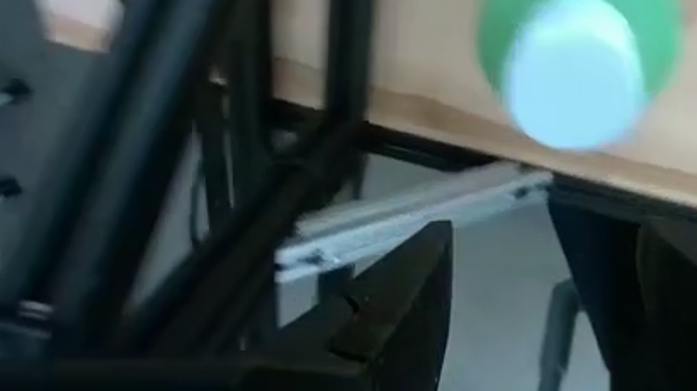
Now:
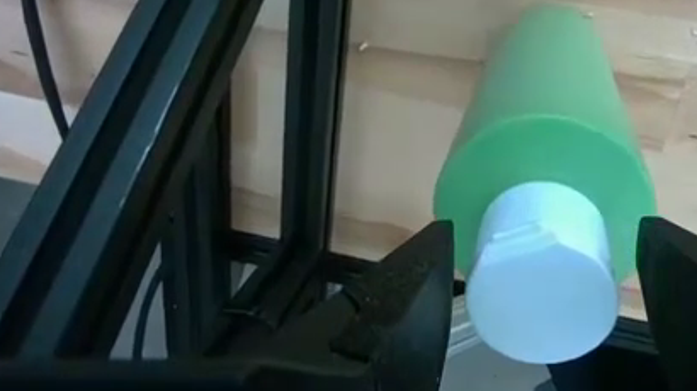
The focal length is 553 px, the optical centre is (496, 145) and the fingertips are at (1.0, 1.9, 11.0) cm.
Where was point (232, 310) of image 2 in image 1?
[281, 161]
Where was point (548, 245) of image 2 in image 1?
[583, 34]
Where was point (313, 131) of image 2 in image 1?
[352, 0]
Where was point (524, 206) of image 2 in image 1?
[562, 13]
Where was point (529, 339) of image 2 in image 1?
[557, 119]
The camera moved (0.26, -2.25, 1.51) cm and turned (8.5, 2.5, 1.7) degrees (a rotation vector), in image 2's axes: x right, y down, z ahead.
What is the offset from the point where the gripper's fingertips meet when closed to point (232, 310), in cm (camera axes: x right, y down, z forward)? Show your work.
In image 1: (281, 161)
Lens distortion: small
Without the rotation = (281, 161) rotated by (-8.5, -2.5, -1.7) degrees = (251, 252)
Shift in y = 252 - 310 = -58 px
Pixels from centre = 252 - 145 = 107 px
Depth = (focal length * move down - pixels from centre * move ahead) / shift = (553 * (-2.25) - 107 * 1.51) / (-58) = (-1244.25 - 161.57) / (-58) = -1405.82 / (-58) = 24.2 cm
Right of the camera = (x - centre x) * depth / focal length = (232 - 496) * 24.2 / 553 = -11.6 cm
Down from the camera = (y - centre y) * depth / focal length = (310 - 145) * 24.2 / 553 = 7.2 cm
From the fingertips = (right, down, depth) - fingertips = (-11.6, 7.2, 24.2) - (1.0, 1.9, 11.0) = (-12.6, 5.3, 13.2) cm
Between the fingers? no
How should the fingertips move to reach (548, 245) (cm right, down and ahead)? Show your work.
In image 1: (583, 34)
Lens distortion: small
Without the rotation = (583, 34) rotated by (-8.5, -2.5, -1.7) degrees = (555, 116)
Shift in y = 116 - 245 = -129 px
Pixels from centre = 116 - 145 = -29 px
Depth = (focal length * move down - pixels from centre * move ahead) / shift = (553 * (-2.25) - (-29) * 1.51) / (-129) = (-1244.25 - (-43.79)) / (-129) = -1200.46 / (-129) = 9.3 cm
Right of the camera = (x - centre x) * depth / focal length = (548 - 496) * 9.3 / 553 = 0.9 cm
Down from the camera = (y - centre y) * depth / focal length = (245 - 145) * 9.3 / 553 = 1.7 cm
From the fingertips = (right, down, depth) - fingertips = (0.9, 1.7, 9.3) - (1.0, 1.9, 11.0) = (-0.1, -0.2, -1.7) cm
Between the fingers? yes
